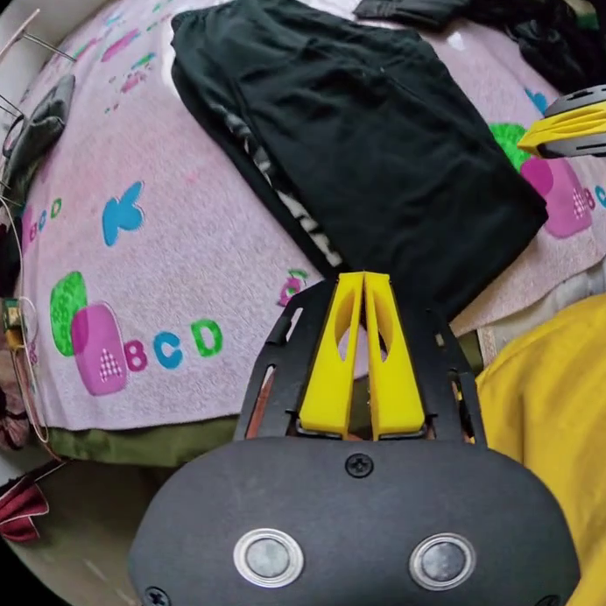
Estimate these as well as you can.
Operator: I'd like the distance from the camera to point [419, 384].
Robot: 6.8 cm
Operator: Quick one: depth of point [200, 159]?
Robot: 25.2 cm
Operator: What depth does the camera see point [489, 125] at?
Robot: 19.9 cm
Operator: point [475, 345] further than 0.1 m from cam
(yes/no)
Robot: yes
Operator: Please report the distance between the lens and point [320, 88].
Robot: 20.8 cm
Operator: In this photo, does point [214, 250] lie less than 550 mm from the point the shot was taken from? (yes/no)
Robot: yes
